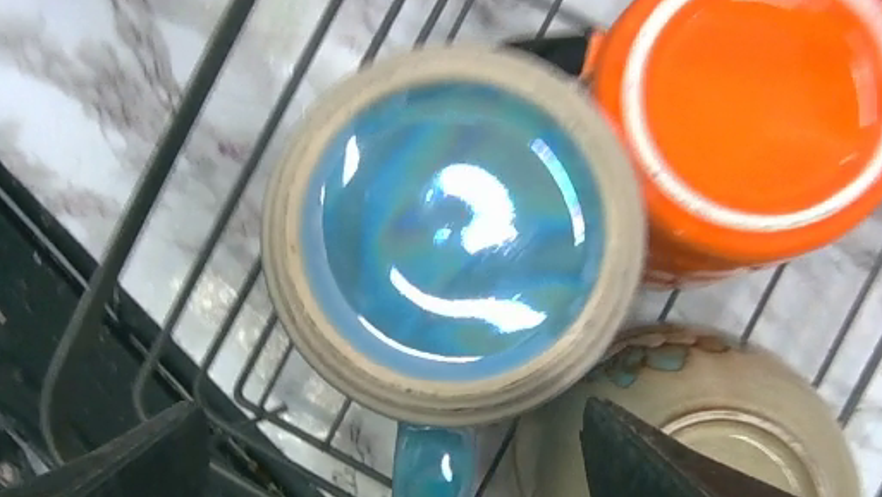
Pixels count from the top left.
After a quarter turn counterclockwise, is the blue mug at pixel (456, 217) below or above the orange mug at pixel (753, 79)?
below
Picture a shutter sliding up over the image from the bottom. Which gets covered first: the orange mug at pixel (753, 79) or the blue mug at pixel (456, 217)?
the blue mug
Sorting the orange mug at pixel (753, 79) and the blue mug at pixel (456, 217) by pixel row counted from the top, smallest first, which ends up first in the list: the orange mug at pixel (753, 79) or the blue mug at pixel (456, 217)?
the orange mug
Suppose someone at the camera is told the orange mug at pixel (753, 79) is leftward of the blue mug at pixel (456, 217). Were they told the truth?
no
